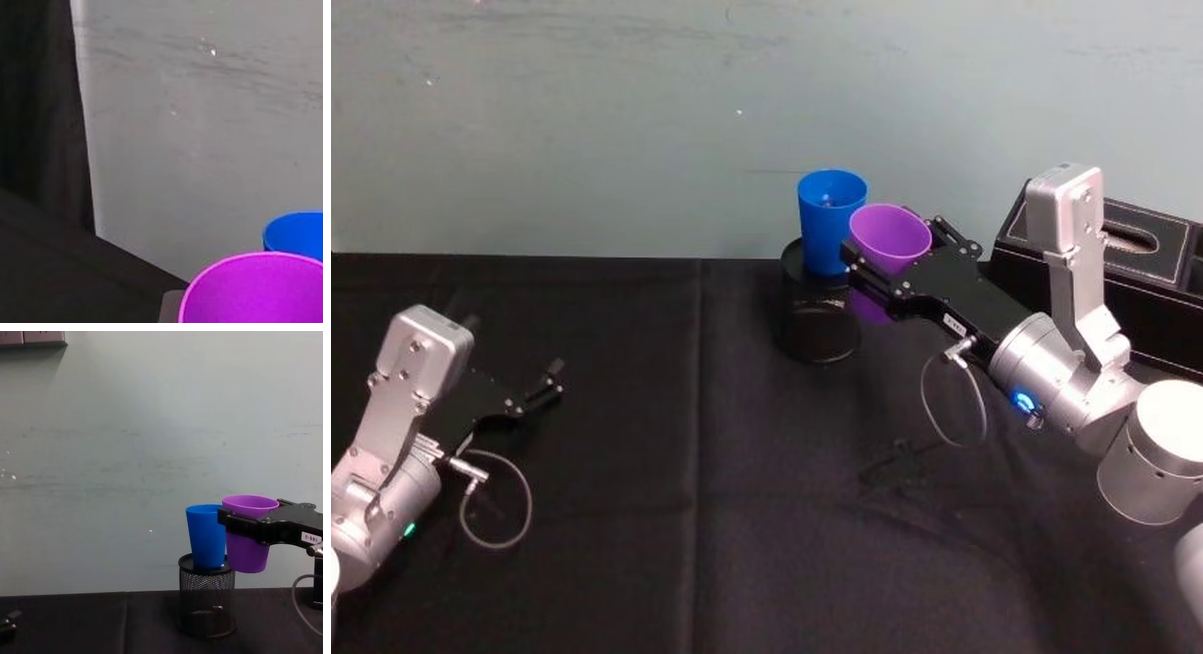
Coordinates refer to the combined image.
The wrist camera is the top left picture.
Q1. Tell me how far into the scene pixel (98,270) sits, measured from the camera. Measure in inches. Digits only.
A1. 22.3

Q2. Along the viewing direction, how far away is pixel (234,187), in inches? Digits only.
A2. 33.1

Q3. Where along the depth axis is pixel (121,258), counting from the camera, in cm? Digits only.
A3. 58.9

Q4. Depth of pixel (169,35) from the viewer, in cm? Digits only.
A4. 86.4

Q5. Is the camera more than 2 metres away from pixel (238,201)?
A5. No.

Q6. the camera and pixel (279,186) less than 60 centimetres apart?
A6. No.

